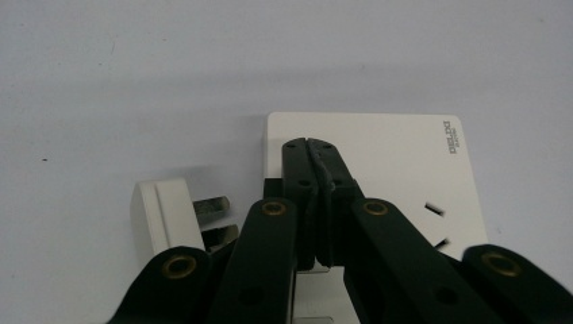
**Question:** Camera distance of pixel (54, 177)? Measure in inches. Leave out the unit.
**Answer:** 5.1

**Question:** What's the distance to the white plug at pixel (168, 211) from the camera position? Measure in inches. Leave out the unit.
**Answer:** 3.8

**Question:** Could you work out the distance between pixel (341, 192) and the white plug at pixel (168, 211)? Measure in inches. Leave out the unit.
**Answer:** 2.2

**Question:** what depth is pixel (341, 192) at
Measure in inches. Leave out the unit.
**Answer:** 3.1

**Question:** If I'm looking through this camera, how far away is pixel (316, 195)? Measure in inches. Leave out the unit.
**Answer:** 3.2

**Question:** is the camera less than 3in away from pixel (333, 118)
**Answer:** No.

